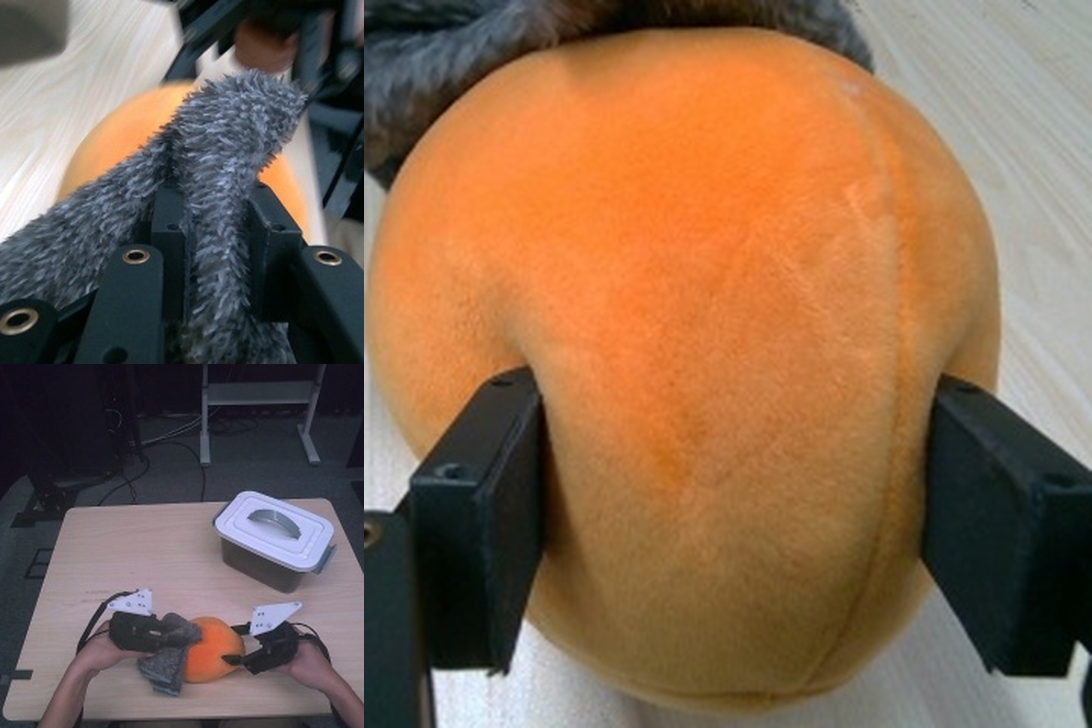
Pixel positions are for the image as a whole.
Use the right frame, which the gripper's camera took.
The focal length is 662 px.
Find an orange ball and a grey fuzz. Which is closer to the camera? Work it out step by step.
Orange ball: pixel (702, 304), depth ≈ 7.9 cm
Grey fuzz: pixel (368, 76), depth ≈ 12.8 cm
Comparison: 7.9 < 12.8
Closer to the camera: orange ball
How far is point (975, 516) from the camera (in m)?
0.073
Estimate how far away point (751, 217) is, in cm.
7.9
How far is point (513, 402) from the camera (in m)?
0.080
